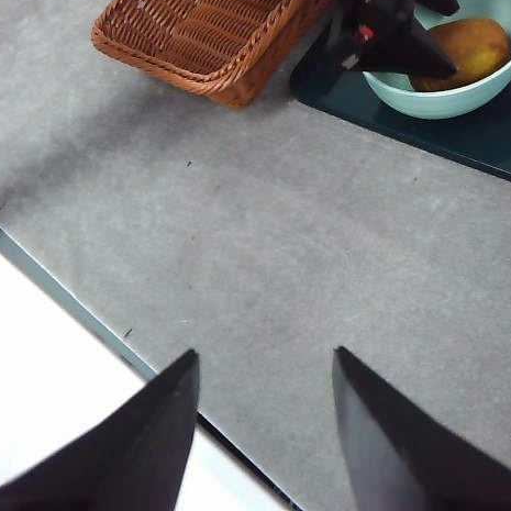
<question>Please estimate the fingertips' distance from the wicker basket seen at (214,43).
A) 44 centimeters B) 72 centimeters C) 26 centimeters</question>
<answer>A) 44 centimeters</answer>
<question>Is the gripper currently to the right of the bowl seen at (504,2), so that it must move left?
A) Yes B) No</question>
<answer>B) No</answer>
<question>need to line up on the small oval brownish-orange fruit seen at (476,43), how much each way
A) right: 14 centimeters, then down: 8 centimeters B) left: 14 centimeters, then up: 8 centimeters C) left: 14 centimeters, then down: 8 centimeters D) right: 14 centimeters, then up: 8 centimeters</question>
<answer>D) right: 14 centimeters, then up: 8 centimeters</answer>
<question>What's the camera depth reading for the small oval brownish-orange fruit seen at (476,43)?
A) 146 centimeters B) 16 centimeters C) 34 centimeters D) 70 centimeters</question>
<answer>C) 34 centimeters</answer>
<question>If we only count the gripper's forward direction, how far is the bowl seen at (504,2) from the fingertips?
A) 28 centimeters B) 3 centimeters C) 14 centimeters D) 6 centimeters</question>
<answer>A) 28 centimeters</answer>
<question>In the wrist-mounted camera's frame, is an up or a down shift needed to point at the bowl seen at (504,2)?
A) down B) up</question>
<answer>B) up</answer>
